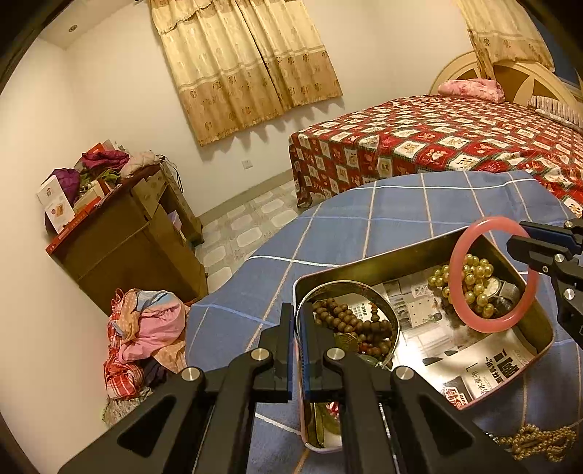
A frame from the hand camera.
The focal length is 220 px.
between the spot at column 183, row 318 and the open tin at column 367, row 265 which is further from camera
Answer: The spot at column 183, row 318.
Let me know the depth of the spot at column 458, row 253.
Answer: Roughly 0.117 m.
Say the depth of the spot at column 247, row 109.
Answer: Roughly 1.682 m.
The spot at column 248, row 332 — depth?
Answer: Roughly 0.225 m.
